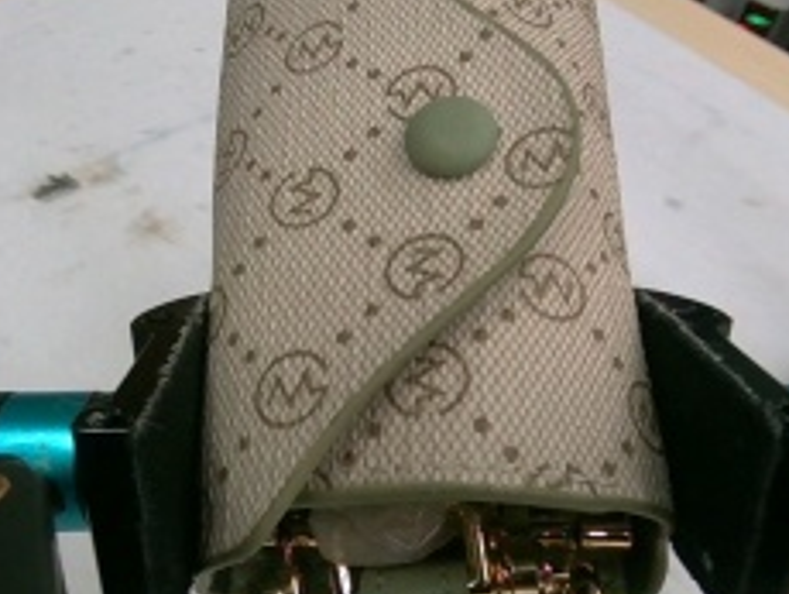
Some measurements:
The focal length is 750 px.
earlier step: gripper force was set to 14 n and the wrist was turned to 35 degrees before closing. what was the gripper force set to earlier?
the gripper force was set to 14 n.
Can you tell how far the green snap button located at (451, 139) is from the camera in cm?
8.8 cm
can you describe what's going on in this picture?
a patterned beige pouch with green trim and a round green button sits between two black gripper fingers. shiny gold-colored metal pieces show at its open bottom end. behind it is a pale surface with a few dark smudges.
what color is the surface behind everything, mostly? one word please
white
Camera-to-beige woven key pouch located at (427, 269) range in cm?
8.5 cm
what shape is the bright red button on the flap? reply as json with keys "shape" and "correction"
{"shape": "round", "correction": "the button is a muted green, not bright red"}
